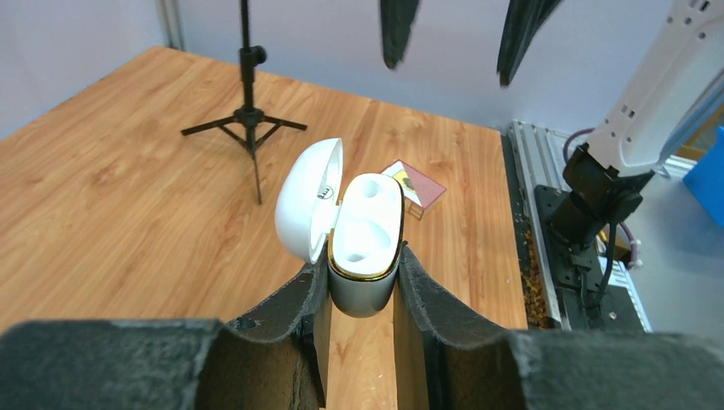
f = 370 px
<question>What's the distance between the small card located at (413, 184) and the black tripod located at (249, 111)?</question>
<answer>approx 249 mm</answer>
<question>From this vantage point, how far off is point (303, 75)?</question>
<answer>Estimated at 776 mm.</answer>
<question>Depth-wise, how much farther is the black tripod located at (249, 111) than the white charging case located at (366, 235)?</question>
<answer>It's 380 mm deeper.</answer>
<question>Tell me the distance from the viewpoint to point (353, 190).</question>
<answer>It's about 132 mm away.</answer>
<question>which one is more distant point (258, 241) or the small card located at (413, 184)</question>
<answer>It would be the small card located at (413, 184).</answer>
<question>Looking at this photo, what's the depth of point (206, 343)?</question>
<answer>33 mm from the camera.</answer>
